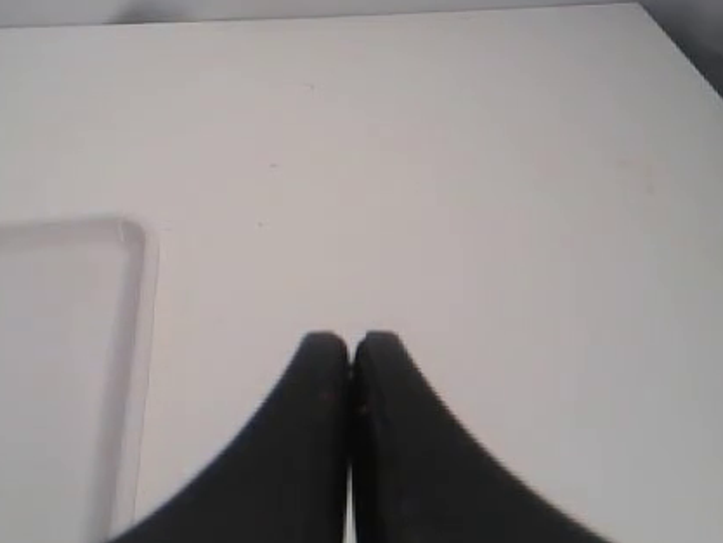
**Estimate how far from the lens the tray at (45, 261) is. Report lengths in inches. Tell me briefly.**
Depth: 17.6 inches.

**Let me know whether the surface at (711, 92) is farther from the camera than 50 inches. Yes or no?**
no

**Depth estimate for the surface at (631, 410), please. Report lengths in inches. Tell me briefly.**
Estimated at 14.4 inches.

